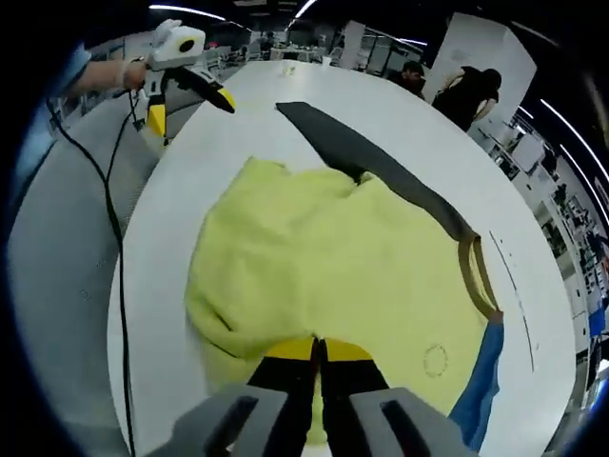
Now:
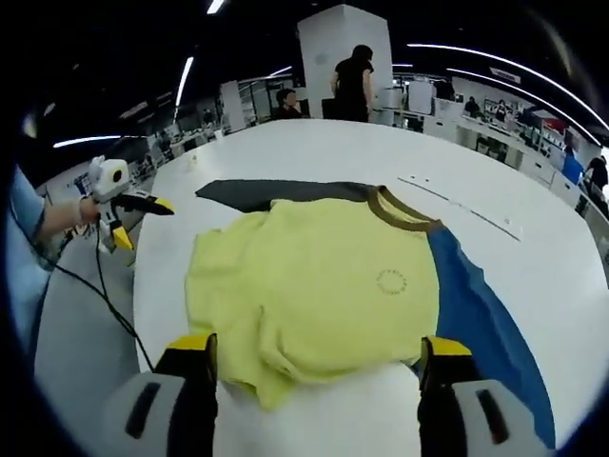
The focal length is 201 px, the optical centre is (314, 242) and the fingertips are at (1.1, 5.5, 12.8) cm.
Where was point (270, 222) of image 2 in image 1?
[354, 201]
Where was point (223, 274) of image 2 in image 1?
[263, 236]
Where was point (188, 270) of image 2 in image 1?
[220, 200]
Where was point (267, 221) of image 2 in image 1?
[352, 197]
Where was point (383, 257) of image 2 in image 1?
[444, 328]
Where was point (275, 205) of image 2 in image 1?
[368, 181]
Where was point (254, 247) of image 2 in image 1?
[320, 223]
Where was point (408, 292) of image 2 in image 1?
[442, 379]
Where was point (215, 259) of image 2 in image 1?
[262, 208]
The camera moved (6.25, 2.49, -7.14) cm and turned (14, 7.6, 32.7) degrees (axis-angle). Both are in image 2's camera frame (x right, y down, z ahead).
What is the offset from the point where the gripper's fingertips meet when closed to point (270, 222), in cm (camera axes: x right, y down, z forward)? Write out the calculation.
In image 1: (354, 201)
Lens distortion: small
Corrected for the turn = (354, 201) rotated by (-14, -7.6, -32.7) degrees = (314, 241)
Disparity in x = 314 - 270 = 44 px
Pixels from centre = 314 - 314 = 0 px
Depth = (focal length * move right - pixels from centre * move ahead) / disparity = (201 * 6.25 - 0 * (-7.14)) / 44 = (1256.25 - 0) / 44 = 1256.25 / 44 = 28.6 cm
Right of the camera = (x - centre x) * depth / focal length = (270 - 314) * 28.6 / 201 = -6.3 cm
Down from the camera = (y - centre y) * depth / focal length = (222 - 242) * 28.6 / 201 = -2.8 cm
From the fingertips = (right, down, depth) - fingertips = (-6.3, -2.8, 28.6) - (1.1, 5.5, 12.8) = (-7.4, -8.3, 15.8) cm
Between the fingers? no
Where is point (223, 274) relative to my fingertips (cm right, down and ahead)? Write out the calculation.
In image 1: (263, 236)
Lens distortion: small
Corrected for the turn = (263, 236) rotated by (-14, -7.6, -32.7) degrees = (252, 323)
Disparity in y = 323 - 274 = 49 px
Pixels from centre = 323 - 242 = 81 px
Depth = (focal length * move down - pixels from centre * move ahead) / disparity = (201 * 2.49 - 81 * (-7.14)) / 49 = (500.49 - (-578.34)) / 49 = 1078.83 / 49 = 22.0 cm
Right of the camera: about -10.9 cm
Down from the camera: about 3.9 cm
From the fingertips = (right, down, depth) - fingertips = (-10.9, 3.9, 22.0) - (1.1, 5.5, 12.8) = (-12.0, -1.6, 9.2) cm
Between the fingers? no
